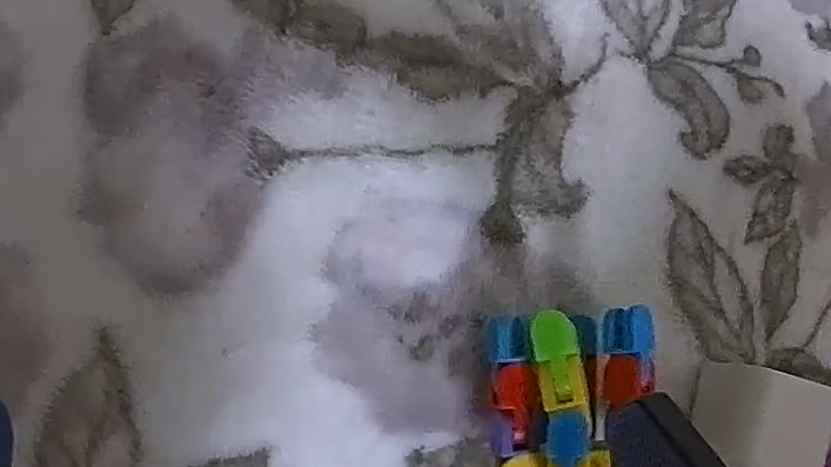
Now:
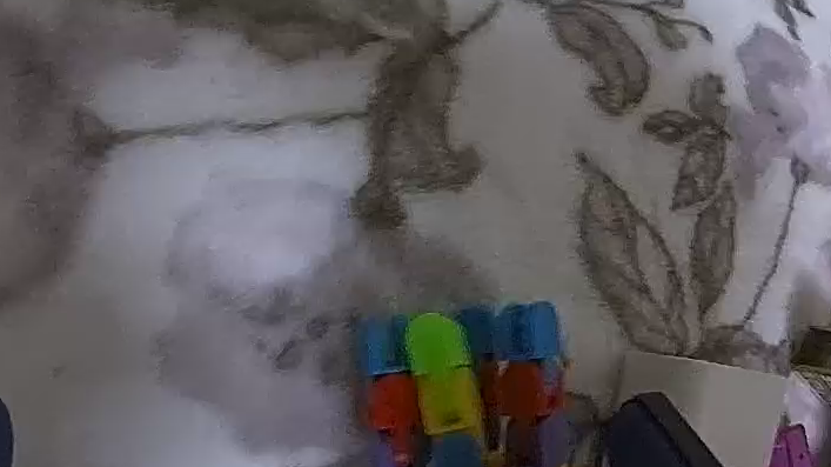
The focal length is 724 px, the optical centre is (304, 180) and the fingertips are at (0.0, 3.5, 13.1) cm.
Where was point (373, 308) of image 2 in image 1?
[495, 312]
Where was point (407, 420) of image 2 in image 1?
[526, 401]
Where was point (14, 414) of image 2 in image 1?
[182, 388]
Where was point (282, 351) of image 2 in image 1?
[418, 344]
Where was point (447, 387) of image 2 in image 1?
[562, 371]
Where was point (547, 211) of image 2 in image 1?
[641, 237]
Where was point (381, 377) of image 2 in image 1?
[505, 364]
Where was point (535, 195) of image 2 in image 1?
[632, 224]
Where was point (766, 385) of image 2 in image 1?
[822, 396]
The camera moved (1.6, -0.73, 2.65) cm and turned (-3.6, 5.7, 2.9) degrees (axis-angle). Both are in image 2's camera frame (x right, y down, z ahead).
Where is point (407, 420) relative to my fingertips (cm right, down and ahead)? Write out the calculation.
Match in image 1: (526, 401)
Lens distortion: significant, but it mostly cancels in the depth
With the camera's turn undone = (526, 401) rotated by (3.6, -5.7, -2.9) degrees = (456, 338)
Shift in y = 338 − 420 = -82 px
Pixels from centre = 338 − 180 = 158 px
Depth = (focal length × move down − pixels from centre × move ahead) / shift = (724 × (-0.73) − 158 × 2.65) / (-82) = (-528.52 − 418.7) / (-82) = -947.22 / (-82) = 11.6 cm
Right of the camera ≈ 1.7 cm
Down from the camera ≈ 4.0 cm
From the fingertips = (right, down, depth) − fingertips = (1.7, 4.0, 11.6) − (0.0, 3.5, 13.1) = (1.7, 0.5, -1.5) cm
Between the fingers? yes
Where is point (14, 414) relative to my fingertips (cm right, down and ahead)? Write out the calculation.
Match in image 1: (182, 388)
Lens distortion: too large to triangulate
Depth ≈ 12.9 cm
Right of the camera ≈ -5.7 cm
Down from the camera ≈ 4.6 cm
From the fingertips = (right, down, depth) − fingertips = (-5.7, 4.6, 12.9) − (0.0, 3.5, 13.1) = (-5.7, 1.1, -0.2) cm
Between the fingers? no
